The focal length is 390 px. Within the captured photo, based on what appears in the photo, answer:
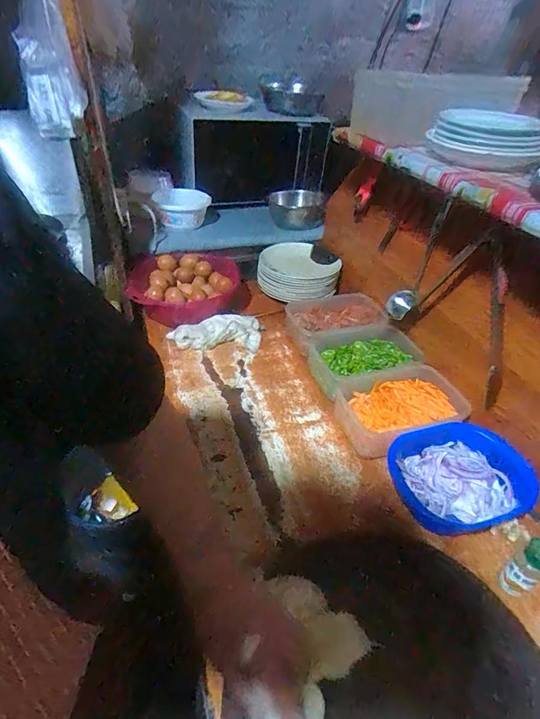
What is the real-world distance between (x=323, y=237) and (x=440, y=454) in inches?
29.00

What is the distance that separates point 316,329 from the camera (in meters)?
0.903

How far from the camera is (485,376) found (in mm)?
708

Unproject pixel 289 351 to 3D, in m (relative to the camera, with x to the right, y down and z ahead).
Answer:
(0.047, -0.018, 0.938)

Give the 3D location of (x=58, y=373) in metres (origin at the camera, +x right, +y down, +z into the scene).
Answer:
(-0.372, 0.025, 0.694)

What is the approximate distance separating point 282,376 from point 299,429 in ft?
0.525

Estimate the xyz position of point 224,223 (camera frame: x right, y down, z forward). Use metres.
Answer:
(-0.134, -0.401, 1.175)

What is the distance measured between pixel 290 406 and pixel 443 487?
0.315 m

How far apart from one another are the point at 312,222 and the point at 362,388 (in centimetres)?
60.6

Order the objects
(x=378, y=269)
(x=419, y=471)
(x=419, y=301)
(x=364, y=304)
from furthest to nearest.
(x=378, y=269) → (x=364, y=304) → (x=419, y=301) → (x=419, y=471)

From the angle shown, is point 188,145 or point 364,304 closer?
point 364,304

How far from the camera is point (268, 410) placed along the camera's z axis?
0.794 m

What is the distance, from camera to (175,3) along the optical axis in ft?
3.711

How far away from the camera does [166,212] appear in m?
1.095

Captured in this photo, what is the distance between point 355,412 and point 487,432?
0.226 meters

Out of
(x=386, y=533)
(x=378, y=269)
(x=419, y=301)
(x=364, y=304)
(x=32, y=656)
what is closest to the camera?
(x=32, y=656)

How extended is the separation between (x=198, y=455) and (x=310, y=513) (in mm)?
217

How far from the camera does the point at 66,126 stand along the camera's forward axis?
2.455 feet

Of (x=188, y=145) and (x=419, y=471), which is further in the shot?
(x=188, y=145)

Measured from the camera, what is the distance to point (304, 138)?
4.108 ft

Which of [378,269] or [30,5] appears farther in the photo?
[378,269]

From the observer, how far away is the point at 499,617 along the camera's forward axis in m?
0.481

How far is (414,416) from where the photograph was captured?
0.753 m
